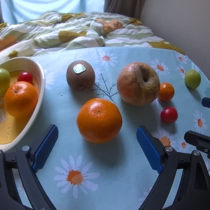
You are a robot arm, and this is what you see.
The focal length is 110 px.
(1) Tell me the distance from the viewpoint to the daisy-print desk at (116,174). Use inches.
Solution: Approx. 5.3 inches
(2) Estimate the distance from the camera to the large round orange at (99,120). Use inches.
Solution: Approx. 4.7 inches
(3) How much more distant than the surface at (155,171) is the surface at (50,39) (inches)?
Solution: Approx. 13.7 inches
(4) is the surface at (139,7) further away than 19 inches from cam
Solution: Yes
